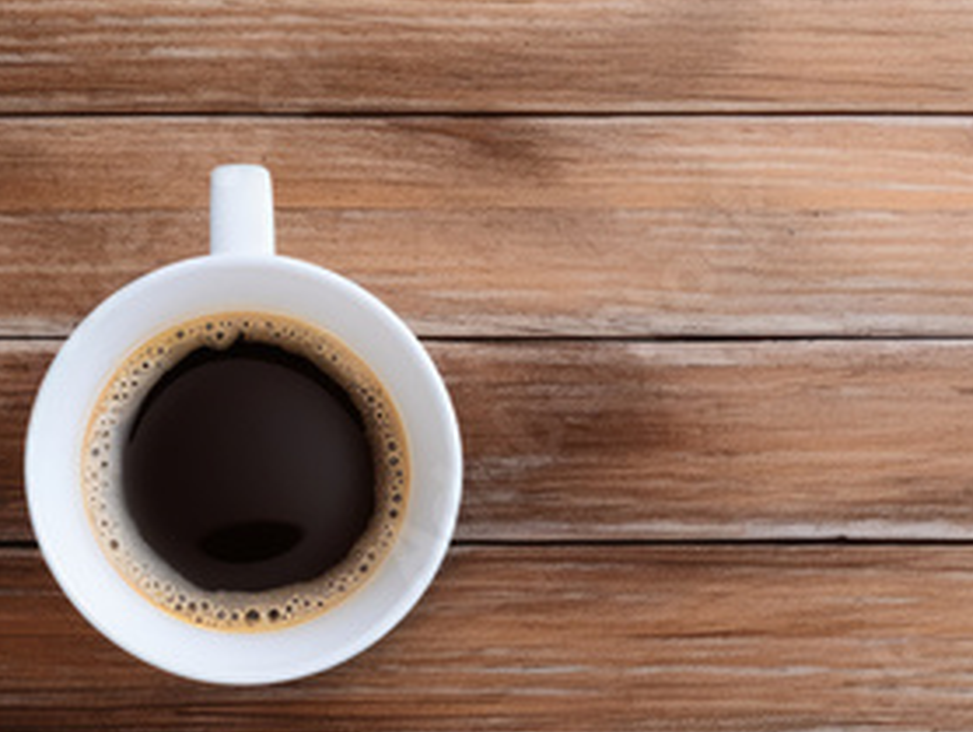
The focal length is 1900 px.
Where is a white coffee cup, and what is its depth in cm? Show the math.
Location: (215, 295)
Opposite edges: (232, 166), (246, 684)
Size in the image = sqrt((246 - 232)^2 + (684 - 166)^2) = 518 px
Actual size ≈ 10.9 cm
Depth = focal length * actual size / size in the image = 1900 * 10.9 / 518 = 40.0 cm
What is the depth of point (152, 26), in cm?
44.6
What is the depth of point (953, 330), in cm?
44.9
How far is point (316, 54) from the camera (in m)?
0.446
